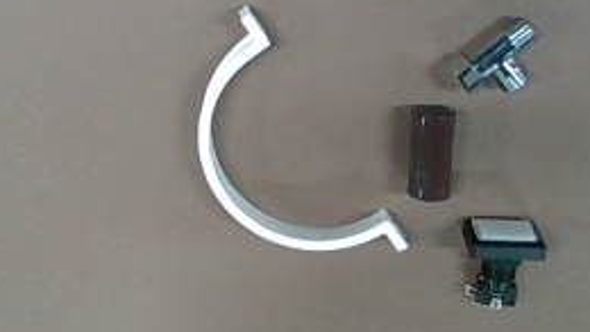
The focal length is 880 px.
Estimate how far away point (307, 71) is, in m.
0.61
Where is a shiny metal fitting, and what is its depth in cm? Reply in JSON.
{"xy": [498, 57], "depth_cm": 57.6}
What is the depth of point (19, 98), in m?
0.62
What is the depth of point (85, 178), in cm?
63.3
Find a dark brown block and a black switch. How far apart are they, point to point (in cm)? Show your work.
Dark brown block: pixel (427, 153), depth ≈ 58.9 cm
Black switch: pixel (502, 251), depth ≈ 59.3 cm
Difference in the image plane ≈ 8.5 cm
Depth difference = 59.3 − 58.9 = 0.4 cm
Distance = √(difference in the image plane² + depth difference²) = √(8.5² + 0.4²) = 8.5 cm
